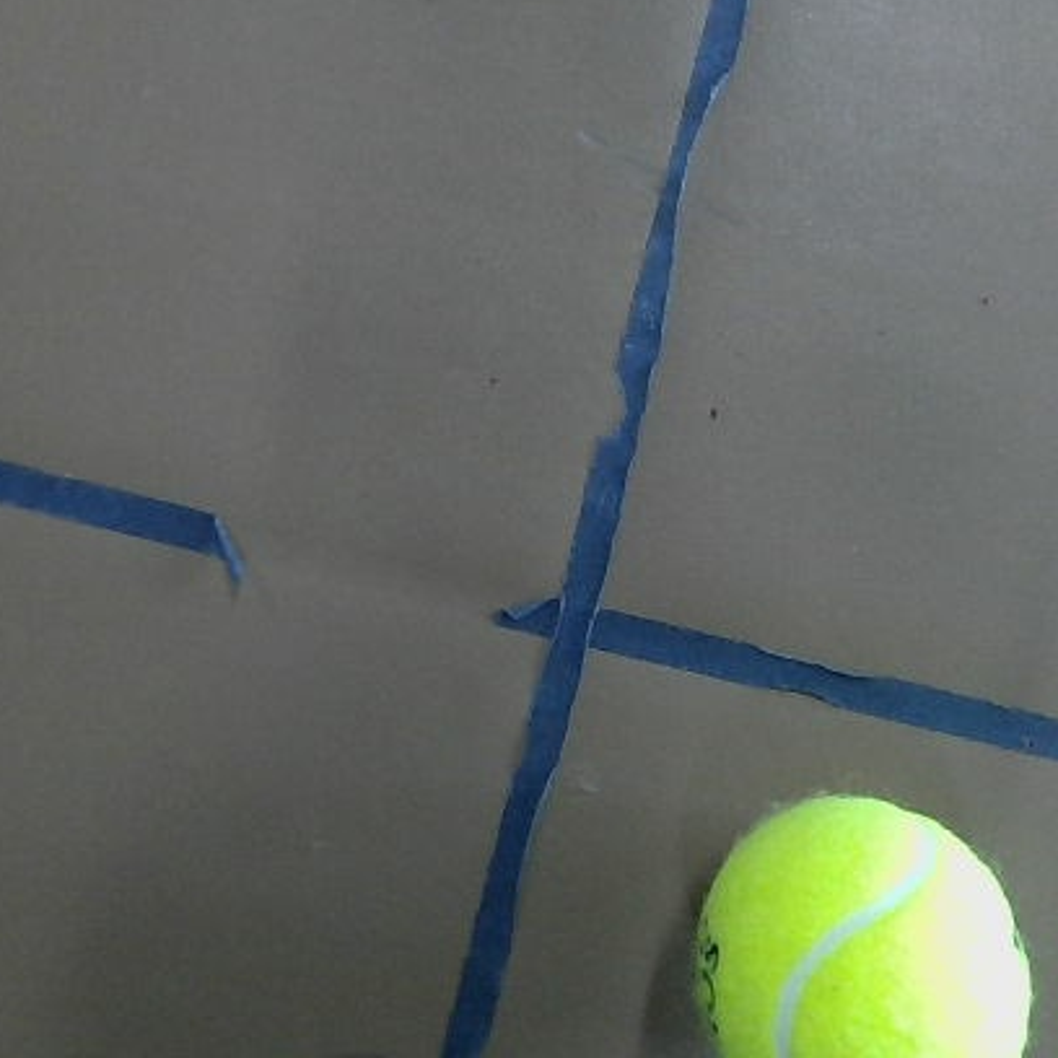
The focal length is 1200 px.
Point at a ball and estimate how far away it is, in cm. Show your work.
Position in the image: (857, 929)
Edges: (698, 927), (1015, 927)
Span in the image = 1015 − 698 = 317 px
True span ≈ 6.4 cm
Distance = focal length × true span ÷ span in the image = 1200 × 6.4 ÷ 317 = 24.2 cm
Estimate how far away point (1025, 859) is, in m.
0.288
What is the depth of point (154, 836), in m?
0.287
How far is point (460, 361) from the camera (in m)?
0.300
